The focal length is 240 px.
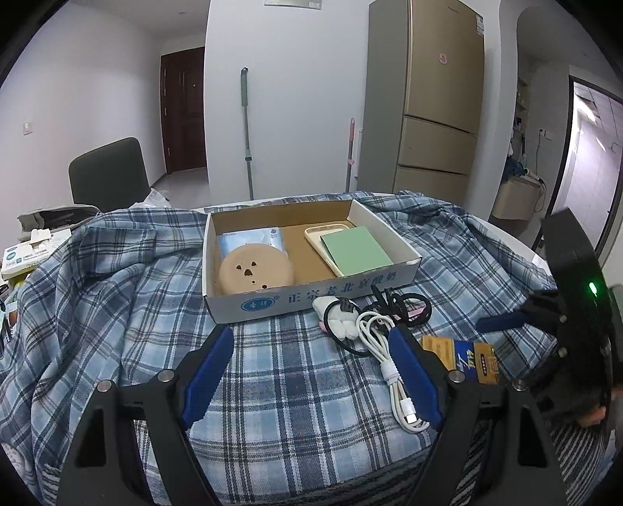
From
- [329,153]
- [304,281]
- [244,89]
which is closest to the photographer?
[304,281]

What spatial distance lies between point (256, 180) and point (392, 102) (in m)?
0.895

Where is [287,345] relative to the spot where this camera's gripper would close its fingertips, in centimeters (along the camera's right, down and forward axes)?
(-2.1, 4.1, 7.9)

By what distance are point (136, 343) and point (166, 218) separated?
19.8 centimetres

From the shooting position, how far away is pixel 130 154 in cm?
69.5

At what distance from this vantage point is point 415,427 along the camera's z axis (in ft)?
0.447

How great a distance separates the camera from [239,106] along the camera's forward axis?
3.560 feet

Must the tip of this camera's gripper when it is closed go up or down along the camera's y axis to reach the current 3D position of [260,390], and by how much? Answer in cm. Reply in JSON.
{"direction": "down", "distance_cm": 6.8}

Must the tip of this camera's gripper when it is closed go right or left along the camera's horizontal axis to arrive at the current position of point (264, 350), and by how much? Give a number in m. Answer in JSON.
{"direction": "left", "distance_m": 0.042}

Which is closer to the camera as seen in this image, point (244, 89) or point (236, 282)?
point (236, 282)

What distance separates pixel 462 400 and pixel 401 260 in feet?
0.839

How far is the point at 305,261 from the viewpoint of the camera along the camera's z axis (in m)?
0.312

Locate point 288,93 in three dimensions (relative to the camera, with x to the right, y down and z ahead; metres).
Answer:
(-0.129, -0.958, 1.101)

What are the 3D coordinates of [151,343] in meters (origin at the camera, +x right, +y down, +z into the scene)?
(-0.159, 0.080, 0.190)

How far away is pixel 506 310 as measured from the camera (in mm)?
246

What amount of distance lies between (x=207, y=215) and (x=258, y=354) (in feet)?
0.830

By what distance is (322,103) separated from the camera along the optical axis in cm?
117.7

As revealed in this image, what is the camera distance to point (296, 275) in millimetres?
287

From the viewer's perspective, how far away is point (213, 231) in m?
0.328

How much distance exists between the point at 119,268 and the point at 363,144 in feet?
4.773

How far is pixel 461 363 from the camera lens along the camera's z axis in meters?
0.167

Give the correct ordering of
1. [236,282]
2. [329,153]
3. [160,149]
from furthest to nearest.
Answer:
1. [160,149]
2. [329,153]
3. [236,282]

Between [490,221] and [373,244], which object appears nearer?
[373,244]

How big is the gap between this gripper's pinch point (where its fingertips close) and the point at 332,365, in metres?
0.085

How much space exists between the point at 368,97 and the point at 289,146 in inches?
22.52

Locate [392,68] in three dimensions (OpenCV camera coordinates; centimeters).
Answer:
(39.8, -95.4, 83.2)

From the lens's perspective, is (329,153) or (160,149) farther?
(160,149)
